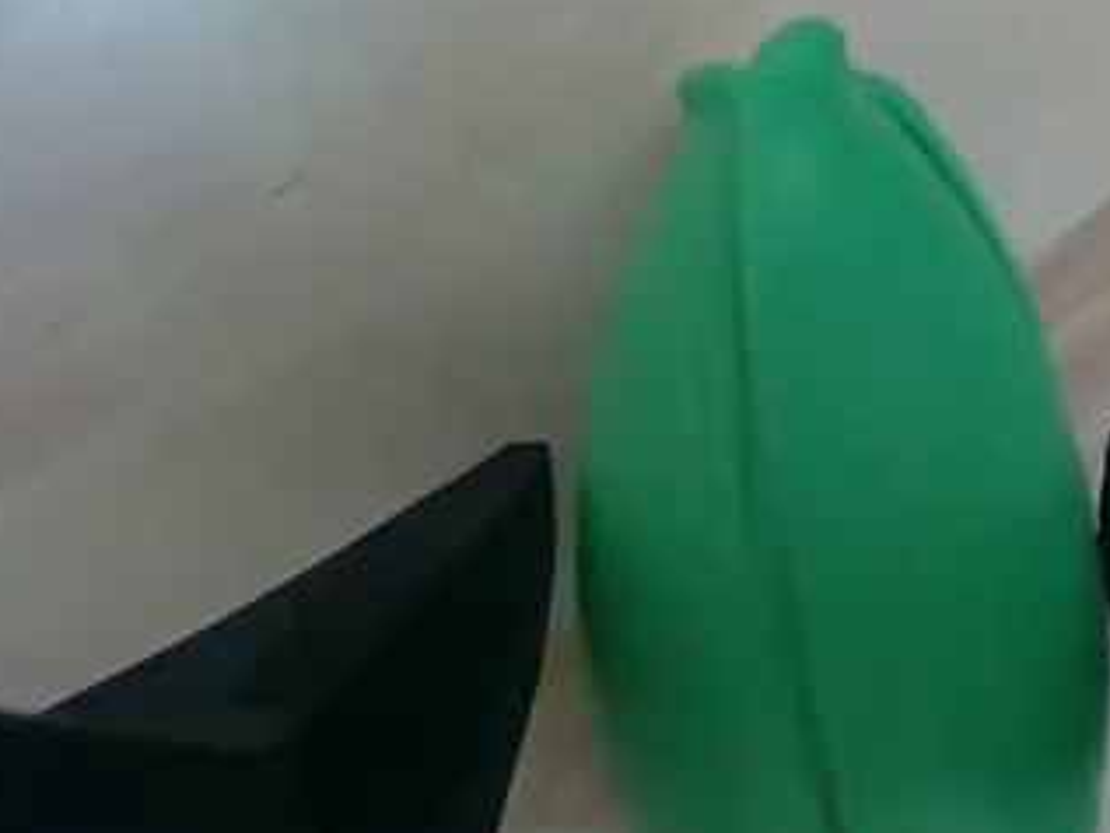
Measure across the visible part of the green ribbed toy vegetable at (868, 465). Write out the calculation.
True size ~ 4.5 cm
Edges: (586, 465), (1076, 465)
Size in the image = 1076 - 586 = 490 px
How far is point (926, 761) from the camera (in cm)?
9.6
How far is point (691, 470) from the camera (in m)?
0.10
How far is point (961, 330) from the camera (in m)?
0.10
